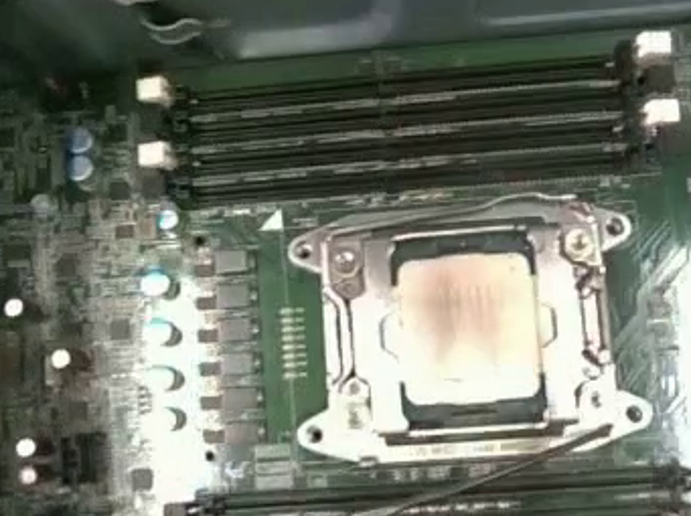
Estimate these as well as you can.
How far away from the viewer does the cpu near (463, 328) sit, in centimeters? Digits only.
23.6
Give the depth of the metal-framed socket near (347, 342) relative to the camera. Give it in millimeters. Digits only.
241
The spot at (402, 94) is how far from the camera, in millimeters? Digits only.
256
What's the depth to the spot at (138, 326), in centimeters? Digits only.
24.9
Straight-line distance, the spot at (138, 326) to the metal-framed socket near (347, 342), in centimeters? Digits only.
6.6
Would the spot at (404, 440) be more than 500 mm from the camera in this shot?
Nope
